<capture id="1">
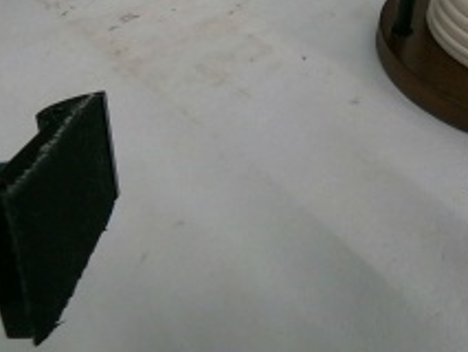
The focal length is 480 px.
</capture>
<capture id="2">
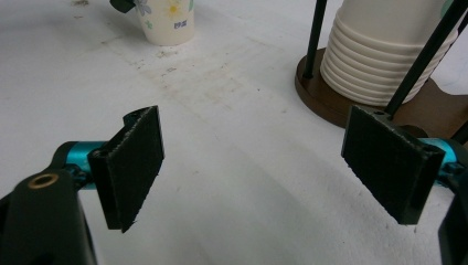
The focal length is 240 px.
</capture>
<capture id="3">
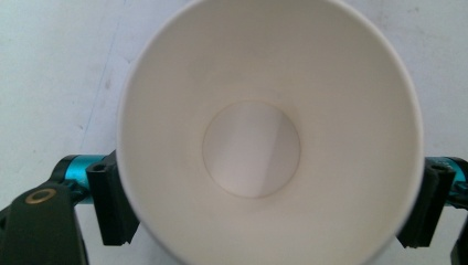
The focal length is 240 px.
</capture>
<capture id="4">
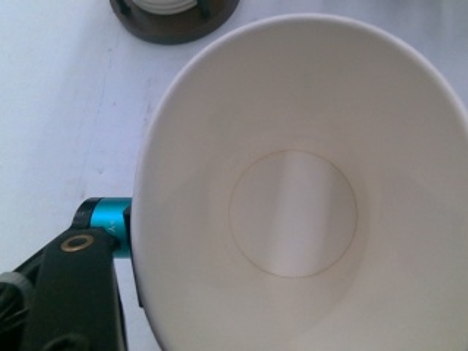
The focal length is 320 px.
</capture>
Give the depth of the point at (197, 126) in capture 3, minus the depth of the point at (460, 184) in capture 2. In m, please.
0.041 m
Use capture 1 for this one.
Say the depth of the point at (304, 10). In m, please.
roughly 0.218 m
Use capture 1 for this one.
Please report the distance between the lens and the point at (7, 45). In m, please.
roughly 0.205 m
